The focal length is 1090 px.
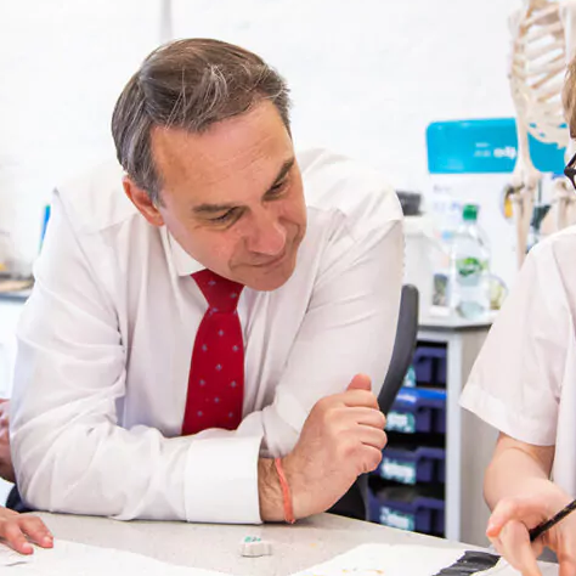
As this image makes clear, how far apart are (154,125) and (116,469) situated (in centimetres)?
48

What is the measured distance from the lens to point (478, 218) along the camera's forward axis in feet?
10.3

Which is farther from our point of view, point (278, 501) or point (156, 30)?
point (156, 30)

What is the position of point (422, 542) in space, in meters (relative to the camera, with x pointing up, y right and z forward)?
(-0.30, 0.16, 1.29)

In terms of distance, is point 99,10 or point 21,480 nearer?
point 21,480

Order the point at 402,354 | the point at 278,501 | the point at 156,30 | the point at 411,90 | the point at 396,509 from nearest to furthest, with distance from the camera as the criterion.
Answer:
the point at 278,501, the point at 402,354, the point at 396,509, the point at 411,90, the point at 156,30

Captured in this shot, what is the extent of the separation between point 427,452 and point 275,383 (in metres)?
1.06

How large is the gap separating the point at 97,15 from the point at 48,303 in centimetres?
265

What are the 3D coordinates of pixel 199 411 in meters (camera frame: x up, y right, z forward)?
(-0.19, -0.13, 1.65)

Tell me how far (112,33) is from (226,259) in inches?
105

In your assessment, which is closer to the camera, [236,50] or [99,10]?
[236,50]

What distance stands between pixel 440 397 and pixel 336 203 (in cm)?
102

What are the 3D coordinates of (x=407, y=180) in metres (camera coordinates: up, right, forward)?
(0.32, 0.36, 3.29)

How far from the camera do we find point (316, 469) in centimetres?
139

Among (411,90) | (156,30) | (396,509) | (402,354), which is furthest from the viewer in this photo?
(156,30)

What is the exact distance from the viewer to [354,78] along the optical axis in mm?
3392

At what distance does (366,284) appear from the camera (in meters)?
1.66

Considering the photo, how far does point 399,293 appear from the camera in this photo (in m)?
1.72

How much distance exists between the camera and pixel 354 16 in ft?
11.1

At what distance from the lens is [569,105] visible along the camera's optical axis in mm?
1276

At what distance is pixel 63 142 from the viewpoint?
4106 millimetres

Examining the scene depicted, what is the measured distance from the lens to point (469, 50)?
124 inches

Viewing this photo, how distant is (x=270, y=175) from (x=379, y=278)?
0.29m
